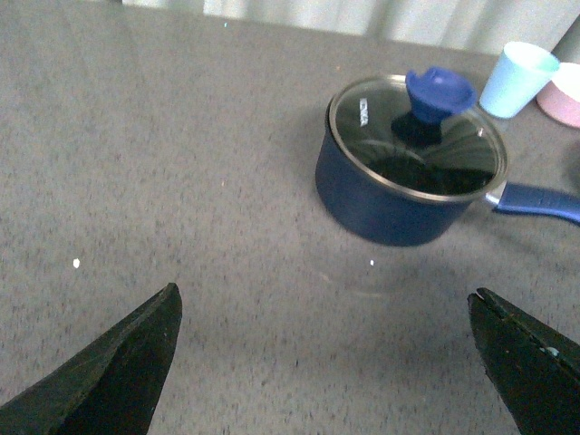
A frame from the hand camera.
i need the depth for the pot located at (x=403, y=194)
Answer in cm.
That's 28.2cm.
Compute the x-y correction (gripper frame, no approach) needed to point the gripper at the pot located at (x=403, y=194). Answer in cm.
Move 8.1cm right and 5.3cm down.
